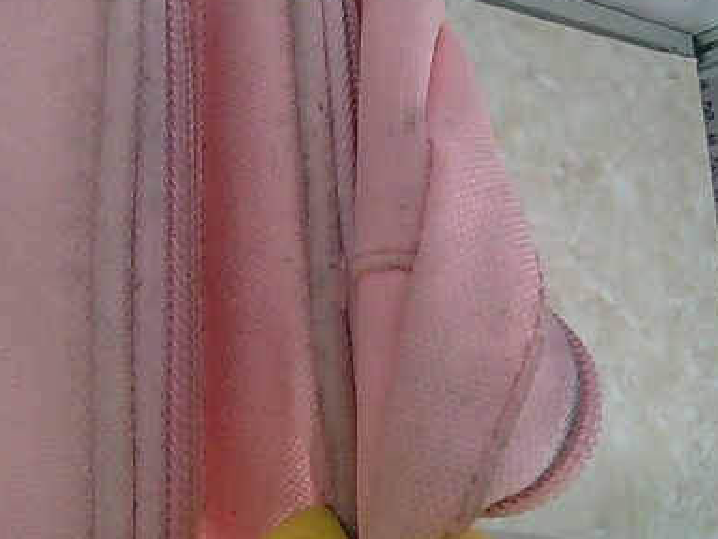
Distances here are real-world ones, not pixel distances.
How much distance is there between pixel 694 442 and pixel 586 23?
1.187ft

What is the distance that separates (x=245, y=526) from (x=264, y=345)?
0.027 m

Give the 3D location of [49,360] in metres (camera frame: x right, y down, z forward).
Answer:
(-0.047, 0.014, 0.112)

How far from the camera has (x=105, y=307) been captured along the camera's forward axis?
111 mm

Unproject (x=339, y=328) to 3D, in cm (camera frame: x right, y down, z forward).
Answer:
(-0.3, 0.8, 10.2)

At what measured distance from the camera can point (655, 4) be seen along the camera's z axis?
0.658 meters

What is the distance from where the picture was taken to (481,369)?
0.080 metres

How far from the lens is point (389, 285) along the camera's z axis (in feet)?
0.300

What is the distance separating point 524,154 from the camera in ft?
1.734

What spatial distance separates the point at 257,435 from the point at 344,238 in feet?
0.104

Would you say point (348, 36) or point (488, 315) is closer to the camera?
point (488, 315)

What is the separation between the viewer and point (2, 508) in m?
0.107

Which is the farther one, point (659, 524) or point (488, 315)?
point (659, 524)

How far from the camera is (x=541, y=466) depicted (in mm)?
83

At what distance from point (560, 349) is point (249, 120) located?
0.197 ft

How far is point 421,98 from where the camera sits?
9.9 centimetres

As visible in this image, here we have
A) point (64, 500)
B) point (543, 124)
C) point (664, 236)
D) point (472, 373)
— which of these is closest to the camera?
point (472, 373)

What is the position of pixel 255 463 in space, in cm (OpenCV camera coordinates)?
(-1.5, 2.8, 10.7)

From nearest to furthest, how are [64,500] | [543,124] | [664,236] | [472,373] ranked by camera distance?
[472,373]
[64,500]
[543,124]
[664,236]

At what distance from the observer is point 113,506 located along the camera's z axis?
103mm

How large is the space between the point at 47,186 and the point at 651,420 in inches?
21.83

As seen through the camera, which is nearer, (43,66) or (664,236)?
(43,66)

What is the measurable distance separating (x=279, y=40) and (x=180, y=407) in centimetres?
5.8
